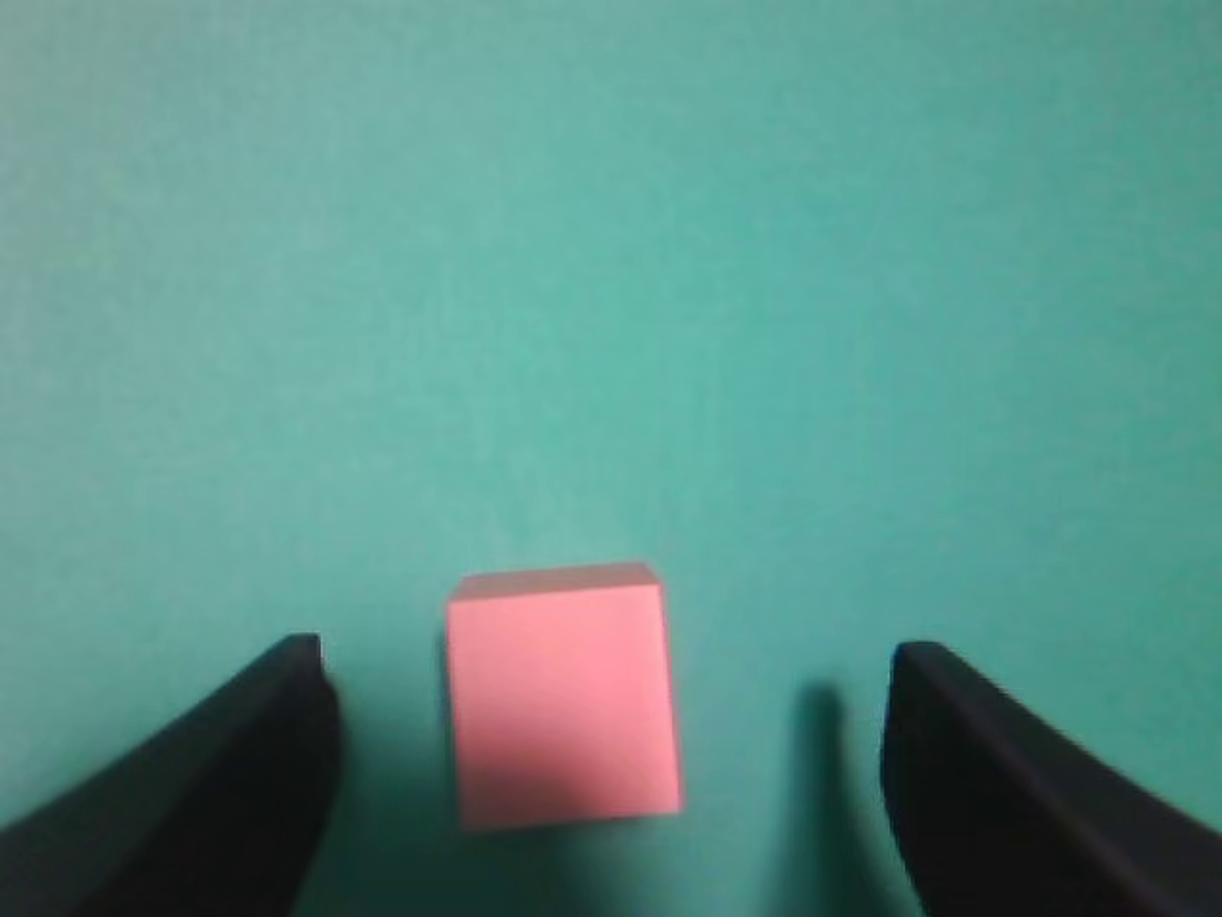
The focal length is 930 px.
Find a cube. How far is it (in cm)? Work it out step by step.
Pixel: (564, 698)
Endpoints: (449, 705), (673, 686)
Size in pixels = sqrt((673 - 449)^2 + (705 - 686)^2) = 225 px
Physical size: about 3.0 cm
Distance from the camera = focal length * physical size / size in pixels = 930 * 3.0 / 225 = 12.4 cm
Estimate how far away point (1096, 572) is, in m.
0.162
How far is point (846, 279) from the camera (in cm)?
16.3
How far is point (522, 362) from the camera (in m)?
0.156
